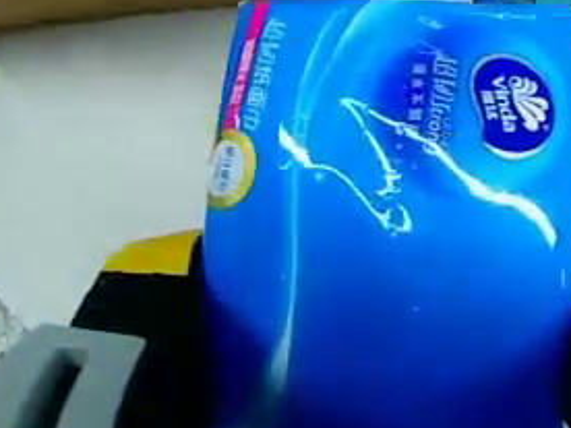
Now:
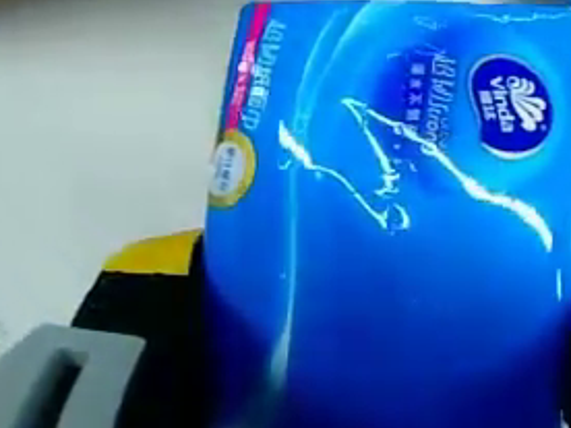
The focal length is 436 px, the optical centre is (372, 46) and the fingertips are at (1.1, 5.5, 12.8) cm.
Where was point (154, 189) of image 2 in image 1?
[172, 206]
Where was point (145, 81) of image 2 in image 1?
[166, 113]
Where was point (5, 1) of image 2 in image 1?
[29, 35]
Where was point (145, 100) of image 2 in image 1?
[165, 129]
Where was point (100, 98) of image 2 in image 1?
[123, 128]
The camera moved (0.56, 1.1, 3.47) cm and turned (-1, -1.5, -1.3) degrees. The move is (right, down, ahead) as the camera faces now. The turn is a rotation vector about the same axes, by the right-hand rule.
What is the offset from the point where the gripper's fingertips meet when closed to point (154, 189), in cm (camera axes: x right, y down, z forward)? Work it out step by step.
Same point in image 1: (172, 206)
Lens distortion: too large to triangulate
Depth ≈ 15.5 cm
Right of the camera ≈ -8.9 cm
Down from the camera ≈ 5.8 cm
From the fingertips = (right, down, depth) − fingertips = (-8.9, 5.8, 15.5) − (1.1, 5.5, 12.8) = (-10.0, 0.3, 2.7) cm
Would the fingertips close on that exact spot? no
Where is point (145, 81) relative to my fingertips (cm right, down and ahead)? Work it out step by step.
Same point in image 1: (166, 113)
Lens distortion: too large to triangulate
Depth ≈ 16.7 cm
Right of the camera ≈ -9.6 cm
Down from the camera ≈ 1.5 cm
From the fingertips = (right, down, depth) − fingertips = (-9.6, 1.5, 16.7) − (1.1, 5.5, 12.8) = (-10.7, -4.0, 3.9) cm
Would the fingertips close on that exact spot? no
